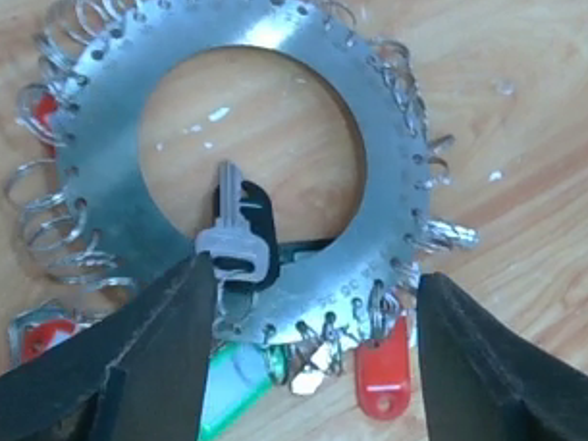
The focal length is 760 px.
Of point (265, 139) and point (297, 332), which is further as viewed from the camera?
point (265, 139)

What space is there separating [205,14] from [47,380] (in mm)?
218

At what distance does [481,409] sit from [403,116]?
0.23 meters

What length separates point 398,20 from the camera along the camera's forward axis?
32.5 cm

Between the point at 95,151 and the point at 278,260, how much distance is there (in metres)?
0.07

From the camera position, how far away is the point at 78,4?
0.27 metres

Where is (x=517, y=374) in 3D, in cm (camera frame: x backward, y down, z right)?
(-9.2, 1.9, 2.7)

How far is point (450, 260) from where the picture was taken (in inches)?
12.20

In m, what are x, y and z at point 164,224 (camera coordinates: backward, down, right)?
(-0.258, 0.001, -0.044)

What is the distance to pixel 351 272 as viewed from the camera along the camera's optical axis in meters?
0.28

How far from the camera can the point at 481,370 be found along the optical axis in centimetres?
9.4

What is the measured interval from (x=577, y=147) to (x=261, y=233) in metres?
0.17

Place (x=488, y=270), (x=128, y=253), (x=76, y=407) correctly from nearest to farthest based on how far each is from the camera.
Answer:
1. (x=76, y=407)
2. (x=128, y=253)
3. (x=488, y=270)

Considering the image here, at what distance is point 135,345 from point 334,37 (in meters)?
0.22

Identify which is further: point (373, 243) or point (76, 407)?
point (373, 243)

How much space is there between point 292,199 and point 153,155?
0.180ft

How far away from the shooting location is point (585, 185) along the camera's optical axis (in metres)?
0.35

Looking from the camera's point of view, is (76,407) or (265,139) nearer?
(76,407)

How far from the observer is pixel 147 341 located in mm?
102

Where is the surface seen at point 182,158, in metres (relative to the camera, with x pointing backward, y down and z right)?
(-0.276, -0.023, -0.041)

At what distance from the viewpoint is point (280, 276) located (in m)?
0.27

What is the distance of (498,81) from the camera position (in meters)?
0.34

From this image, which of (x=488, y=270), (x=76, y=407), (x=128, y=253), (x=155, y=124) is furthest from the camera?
(x=488, y=270)
